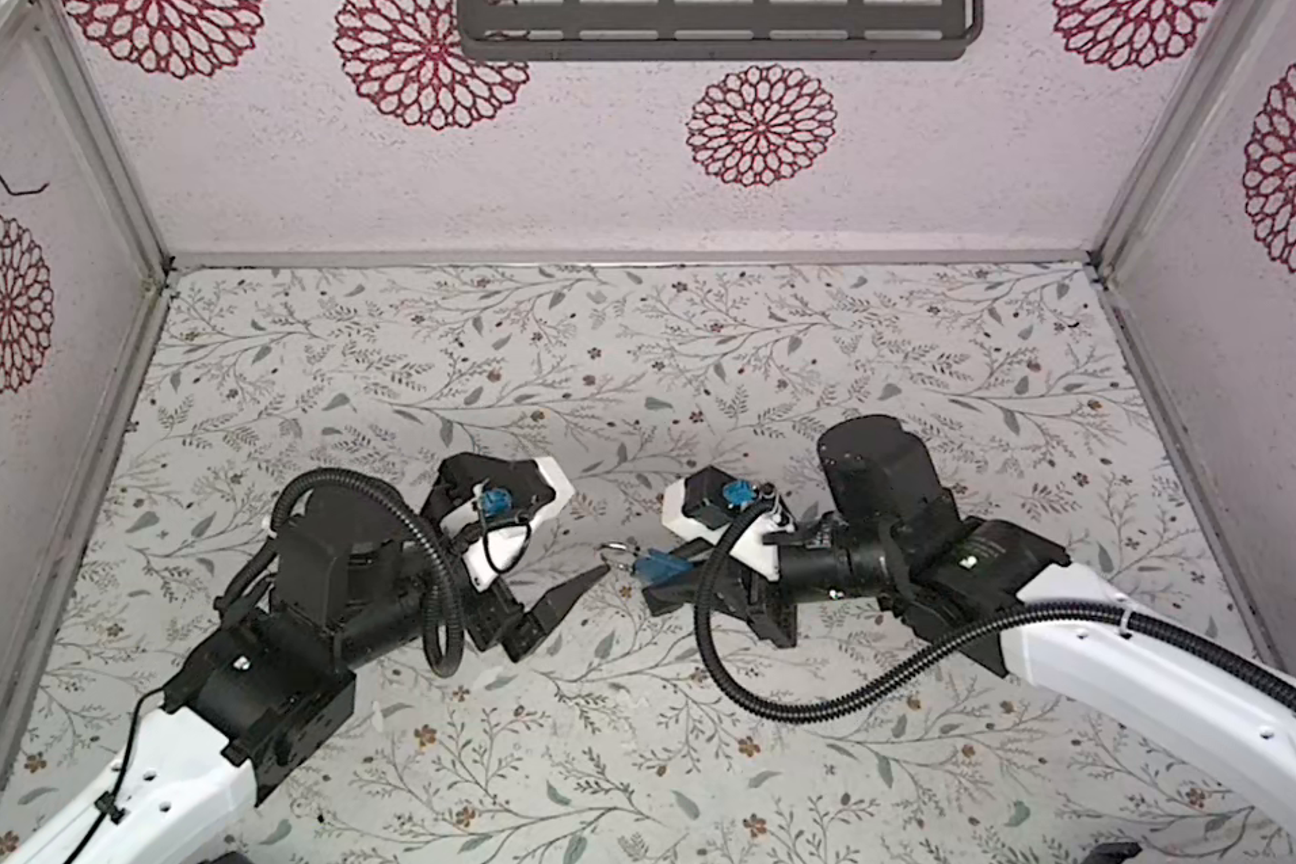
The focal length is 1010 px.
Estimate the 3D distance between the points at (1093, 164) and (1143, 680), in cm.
84.1
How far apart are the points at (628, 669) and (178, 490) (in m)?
0.493
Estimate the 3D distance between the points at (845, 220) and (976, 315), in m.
0.196
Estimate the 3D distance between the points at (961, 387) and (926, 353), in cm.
5.7
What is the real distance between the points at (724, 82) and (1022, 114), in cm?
34.5
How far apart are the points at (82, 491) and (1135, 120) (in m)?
1.236
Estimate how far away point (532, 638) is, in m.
0.662
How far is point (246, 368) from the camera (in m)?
1.133
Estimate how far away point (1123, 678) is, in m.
0.523
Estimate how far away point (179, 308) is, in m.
1.194
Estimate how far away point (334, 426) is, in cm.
107.8
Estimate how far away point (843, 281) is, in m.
1.225
